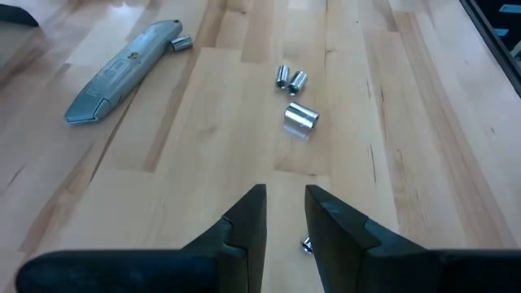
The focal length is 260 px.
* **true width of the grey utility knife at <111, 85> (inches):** 1.3
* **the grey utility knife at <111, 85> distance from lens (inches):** 8.8
